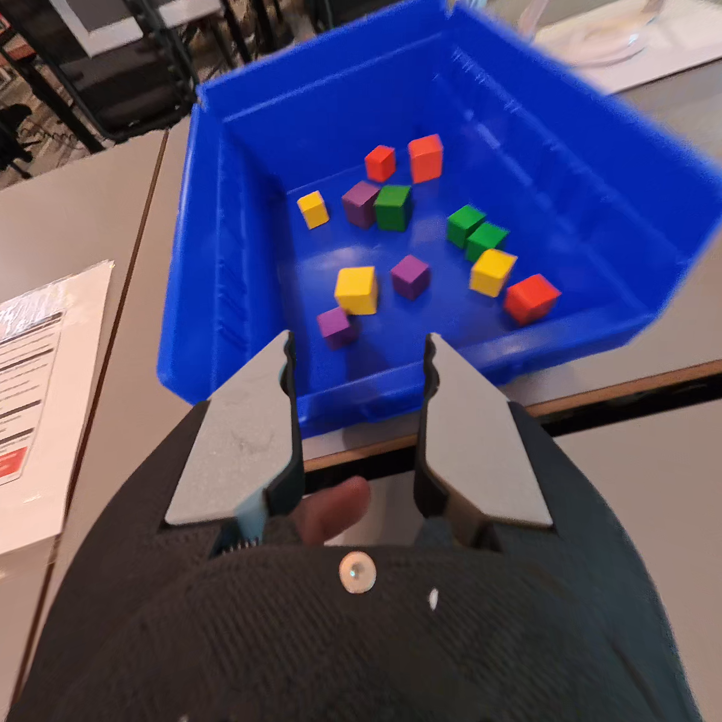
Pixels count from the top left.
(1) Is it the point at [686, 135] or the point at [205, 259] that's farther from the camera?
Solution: the point at [686, 135]
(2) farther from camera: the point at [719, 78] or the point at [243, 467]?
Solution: the point at [719, 78]
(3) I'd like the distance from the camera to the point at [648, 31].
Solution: roughly 0.32 m
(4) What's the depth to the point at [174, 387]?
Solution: roughly 0.12 m
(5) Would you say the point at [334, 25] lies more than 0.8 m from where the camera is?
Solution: yes
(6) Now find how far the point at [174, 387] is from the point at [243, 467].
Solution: roughly 0.07 m
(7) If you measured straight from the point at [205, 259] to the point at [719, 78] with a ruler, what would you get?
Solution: roughly 0.46 m
